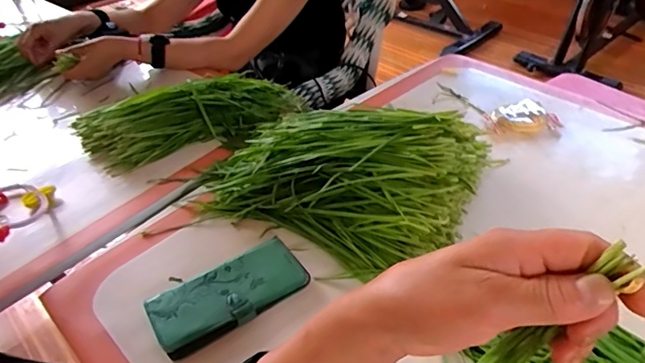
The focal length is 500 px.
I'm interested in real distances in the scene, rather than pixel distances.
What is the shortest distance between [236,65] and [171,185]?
1.319 ft

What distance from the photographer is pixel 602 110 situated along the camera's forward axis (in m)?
0.77

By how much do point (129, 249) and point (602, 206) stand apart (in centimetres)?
58.4

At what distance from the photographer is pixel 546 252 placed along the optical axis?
23.8 cm

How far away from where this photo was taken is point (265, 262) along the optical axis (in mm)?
546

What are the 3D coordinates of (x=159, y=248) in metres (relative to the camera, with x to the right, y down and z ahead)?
(-0.196, 0.080, 0.597)

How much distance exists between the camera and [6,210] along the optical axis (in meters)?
0.66

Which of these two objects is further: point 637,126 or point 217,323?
point 637,126

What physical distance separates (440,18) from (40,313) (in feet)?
7.38

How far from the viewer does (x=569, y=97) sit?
81.4 centimetres

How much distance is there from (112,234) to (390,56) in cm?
185.9

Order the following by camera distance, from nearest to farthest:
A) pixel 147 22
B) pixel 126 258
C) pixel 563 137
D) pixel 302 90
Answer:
pixel 126 258 < pixel 563 137 < pixel 302 90 < pixel 147 22

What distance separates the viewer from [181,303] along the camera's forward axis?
50.9cm

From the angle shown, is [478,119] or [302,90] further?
[302,90]

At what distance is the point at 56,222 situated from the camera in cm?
67.7

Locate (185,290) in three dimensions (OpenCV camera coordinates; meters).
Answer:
(-0.144, 0.115, 0.525)

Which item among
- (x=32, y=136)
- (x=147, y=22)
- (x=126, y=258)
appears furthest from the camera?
(x=147, y=22)

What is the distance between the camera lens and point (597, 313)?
8.77 inches

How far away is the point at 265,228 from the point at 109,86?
50.2 cm

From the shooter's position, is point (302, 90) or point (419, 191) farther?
point (302, 90)

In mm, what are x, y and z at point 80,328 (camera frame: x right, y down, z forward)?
(-255, 154, 524)

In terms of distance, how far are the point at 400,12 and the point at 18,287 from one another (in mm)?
2566

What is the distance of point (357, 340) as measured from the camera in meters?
0.27
